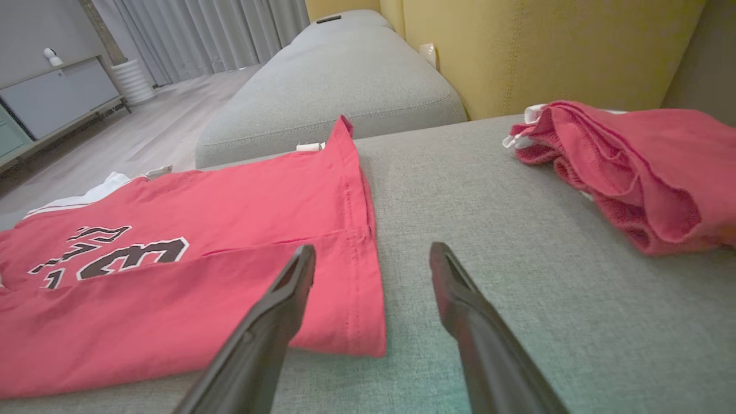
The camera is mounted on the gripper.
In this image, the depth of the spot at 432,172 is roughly 24.5 cm.
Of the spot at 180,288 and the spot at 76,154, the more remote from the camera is the spot at 76,154.
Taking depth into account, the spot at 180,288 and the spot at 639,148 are 26.5 cm apart.
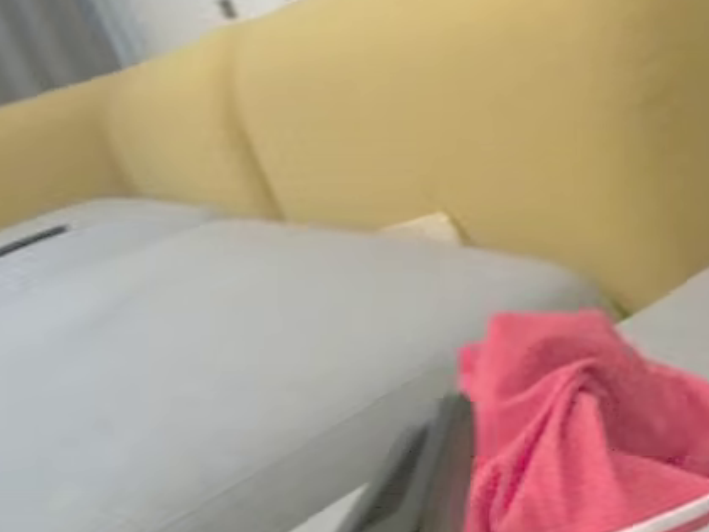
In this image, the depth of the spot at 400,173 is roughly 121.5 cm.
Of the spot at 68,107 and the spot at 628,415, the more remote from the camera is the spot at 68,107.
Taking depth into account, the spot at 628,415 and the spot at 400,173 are 95.5 cm apart.
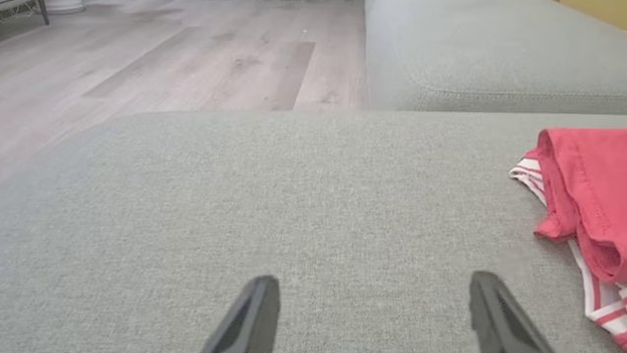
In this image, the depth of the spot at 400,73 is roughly 82.1 cm.
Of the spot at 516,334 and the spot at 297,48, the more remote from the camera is the spot at 297,48.
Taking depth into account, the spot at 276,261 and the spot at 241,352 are 19.6 cm apart.
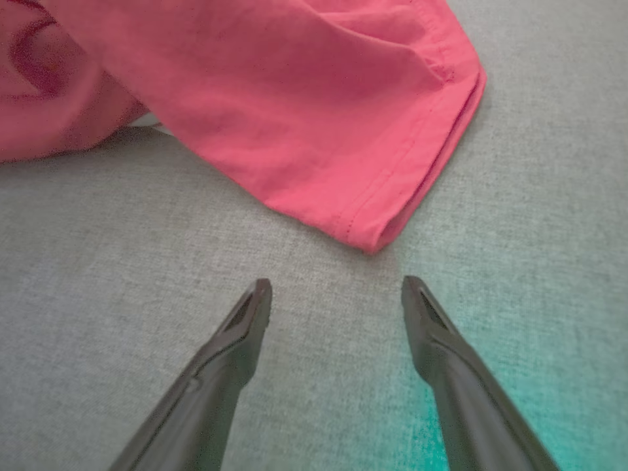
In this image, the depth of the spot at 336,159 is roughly 14.2 cm.
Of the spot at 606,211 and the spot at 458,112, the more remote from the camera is the spot at 458,112.
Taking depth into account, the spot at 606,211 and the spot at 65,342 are 20.4 cm apart.
